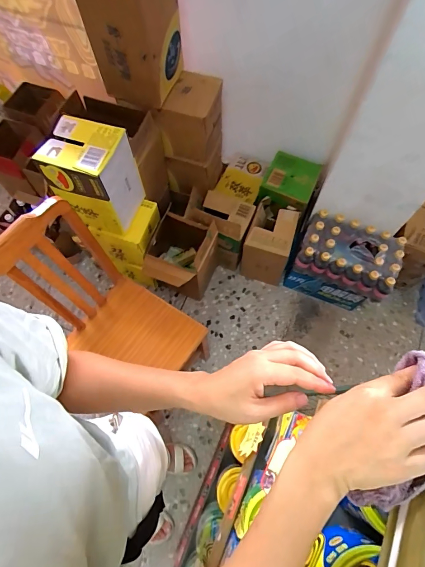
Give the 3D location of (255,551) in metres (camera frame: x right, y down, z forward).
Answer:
(0.036, 0.223, 0.282)

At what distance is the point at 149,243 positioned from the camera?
124.2 centimetres

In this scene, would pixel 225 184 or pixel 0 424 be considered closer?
pixel 0 424

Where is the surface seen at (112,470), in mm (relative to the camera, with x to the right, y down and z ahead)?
(-119, 222, 403)

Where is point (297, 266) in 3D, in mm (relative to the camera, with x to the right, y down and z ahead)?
(326, -67, 1305)

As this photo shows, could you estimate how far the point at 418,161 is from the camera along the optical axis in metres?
0.985

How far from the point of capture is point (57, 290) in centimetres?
94.3

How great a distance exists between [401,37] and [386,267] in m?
0.723

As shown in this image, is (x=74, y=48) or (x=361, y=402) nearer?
(x=361, y=402)

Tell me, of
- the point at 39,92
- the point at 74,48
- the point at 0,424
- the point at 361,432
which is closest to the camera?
the point at 0,424

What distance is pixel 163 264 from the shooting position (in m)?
1.273

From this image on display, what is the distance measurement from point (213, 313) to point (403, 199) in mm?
868

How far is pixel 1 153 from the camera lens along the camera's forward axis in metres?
1.314

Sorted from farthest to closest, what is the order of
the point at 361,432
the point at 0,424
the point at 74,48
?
the point at 74,48 > the point at 361,432 > the point at 0,424

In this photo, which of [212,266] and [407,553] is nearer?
[407,553]

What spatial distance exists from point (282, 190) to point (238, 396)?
3.921ft

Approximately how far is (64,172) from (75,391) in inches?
28.91

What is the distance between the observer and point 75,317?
40.35 inches

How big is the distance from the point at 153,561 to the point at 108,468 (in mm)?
1104

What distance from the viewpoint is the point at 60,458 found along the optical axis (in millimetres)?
290

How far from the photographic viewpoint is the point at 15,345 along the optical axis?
325 mm

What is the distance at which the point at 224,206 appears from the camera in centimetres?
142.6

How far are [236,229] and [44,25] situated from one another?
3.218 ft
